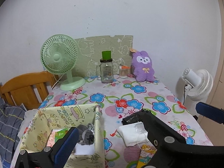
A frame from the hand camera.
the white floor fan located at <197, 84> camera depth	0.635 m.
width across the purple plush toy located at <143, 67>	0.135 m.
measured depth of the grey cloth located at <86, 135>	0.240 m.
